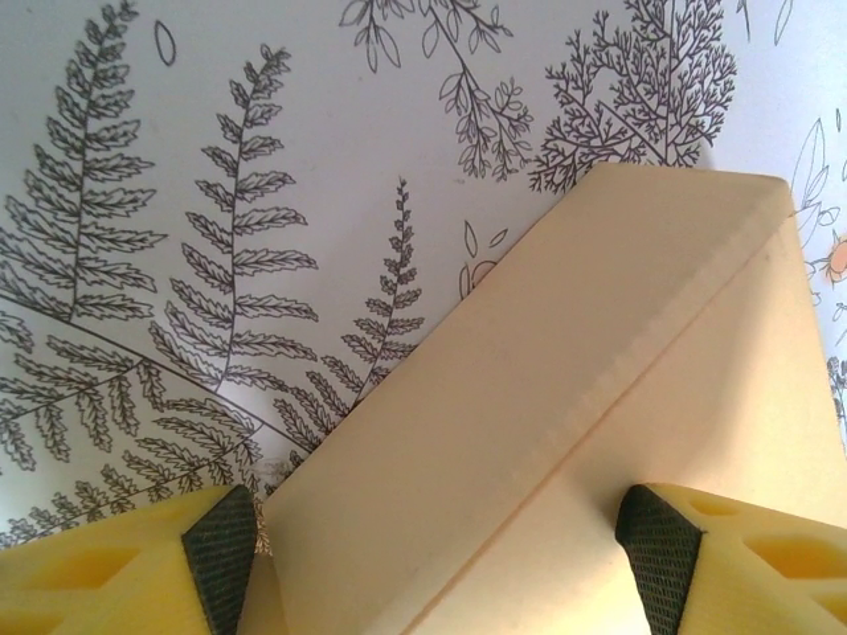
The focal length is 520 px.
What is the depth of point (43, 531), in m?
0.086
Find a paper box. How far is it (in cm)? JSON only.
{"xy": [639, 344], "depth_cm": 7.8}
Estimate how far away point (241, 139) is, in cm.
7.8
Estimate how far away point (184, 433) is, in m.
0.091
